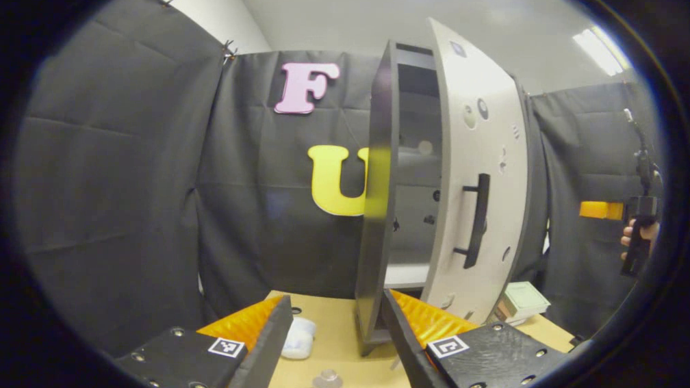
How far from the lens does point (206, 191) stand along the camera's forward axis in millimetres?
904

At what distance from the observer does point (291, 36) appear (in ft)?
5.786

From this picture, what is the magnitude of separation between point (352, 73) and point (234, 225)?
1.046 meters

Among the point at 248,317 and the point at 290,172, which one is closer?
the point at 248,317

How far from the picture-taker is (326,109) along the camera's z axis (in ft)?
3.187

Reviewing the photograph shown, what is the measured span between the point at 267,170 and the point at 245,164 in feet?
0.378

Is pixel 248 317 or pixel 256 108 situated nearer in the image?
pixel 248 317

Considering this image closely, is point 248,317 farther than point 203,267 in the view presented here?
No

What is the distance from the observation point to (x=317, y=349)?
49.6 cm

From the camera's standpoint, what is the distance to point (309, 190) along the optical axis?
3.100 ft

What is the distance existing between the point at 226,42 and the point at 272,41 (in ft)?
4.116

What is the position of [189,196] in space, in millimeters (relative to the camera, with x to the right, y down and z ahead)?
(-713, 22, 823)

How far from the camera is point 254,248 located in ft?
3.062

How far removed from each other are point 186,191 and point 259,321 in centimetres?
96.4

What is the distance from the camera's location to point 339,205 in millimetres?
935

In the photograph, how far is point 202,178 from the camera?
0.902 metres

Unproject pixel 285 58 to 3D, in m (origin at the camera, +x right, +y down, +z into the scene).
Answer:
(-0.324, -0.843, 0.954)
